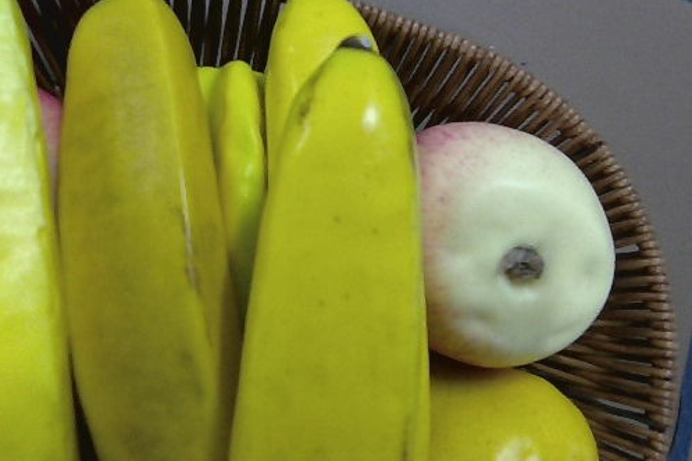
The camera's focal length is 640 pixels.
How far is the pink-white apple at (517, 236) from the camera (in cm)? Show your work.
Physical size: about 7.2 cm
Opposite edges: (512, 129), (525, 363)
Apparent size = sqrt((525 - 512)^2 + (363 - 129)^2) = 234 px
Distance from the camera = focal length * physical size / apparent size = 640 * 7.2 / 234 = 19.7 cm
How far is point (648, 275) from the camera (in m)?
0.234
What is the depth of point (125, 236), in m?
0.145
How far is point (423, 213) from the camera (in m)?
0.187
